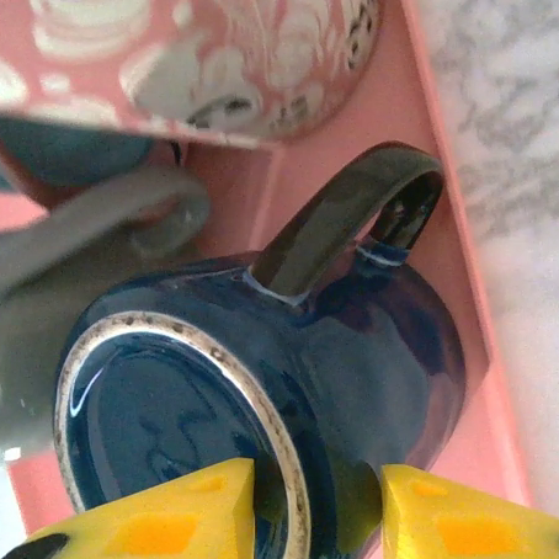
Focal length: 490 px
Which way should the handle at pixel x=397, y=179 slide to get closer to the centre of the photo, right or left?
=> left
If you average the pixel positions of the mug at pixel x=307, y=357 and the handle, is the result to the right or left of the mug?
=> right
